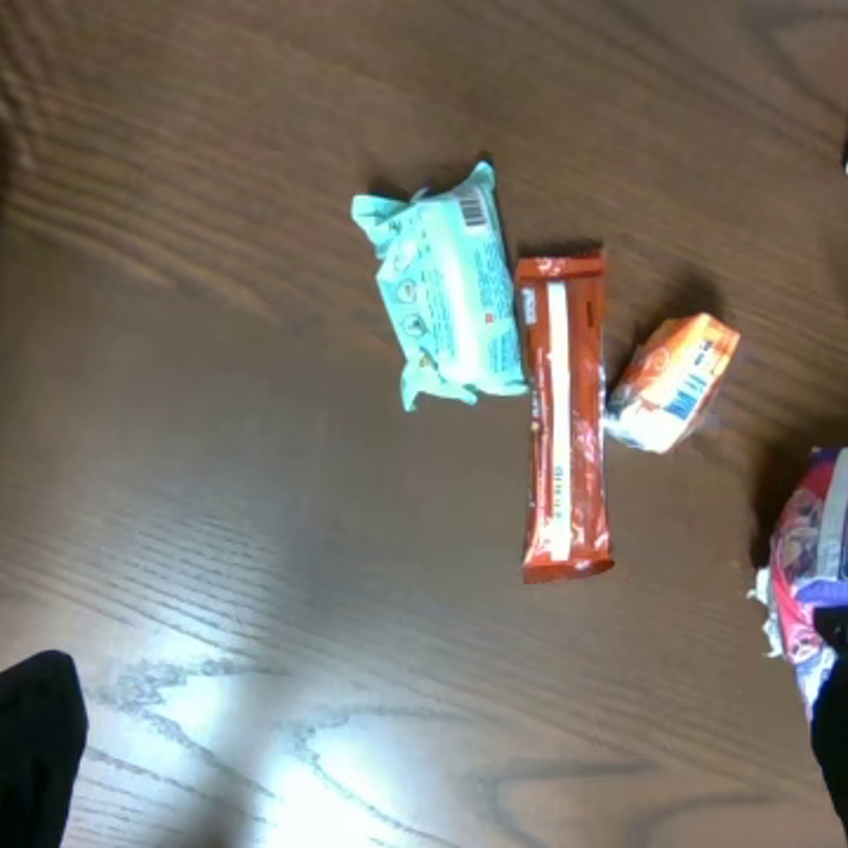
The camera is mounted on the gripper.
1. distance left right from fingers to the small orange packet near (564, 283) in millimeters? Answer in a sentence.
The lateral offset of the small orange packet near (564, 283) from the gripper fingertips is 64 mm to the right.
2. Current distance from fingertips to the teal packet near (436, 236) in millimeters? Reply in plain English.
Distance from the fingertips to the teal packet near (436, 236): 317 mm.
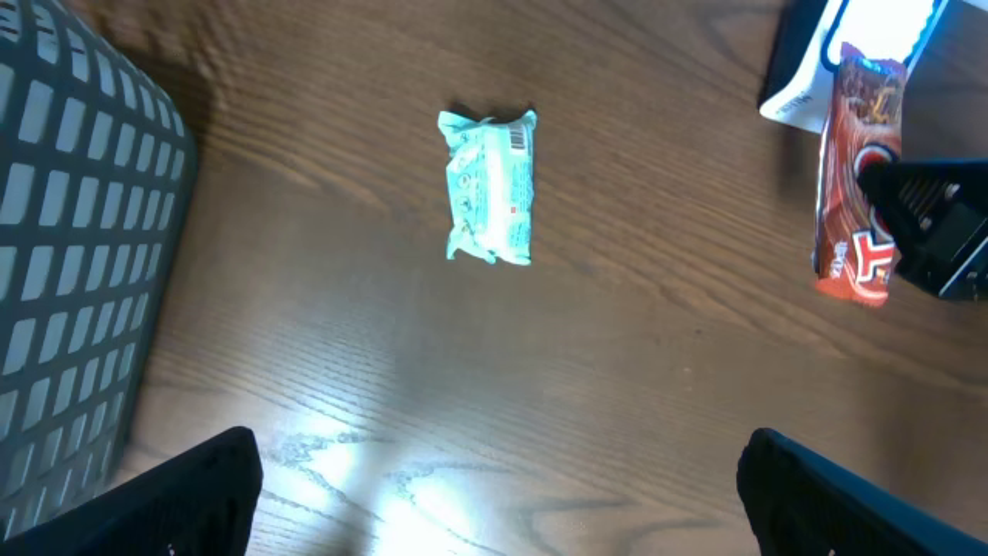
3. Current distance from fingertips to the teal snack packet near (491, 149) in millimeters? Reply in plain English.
Distance from the fingertips to the teal snack packet near (491, 149): 317 mm.
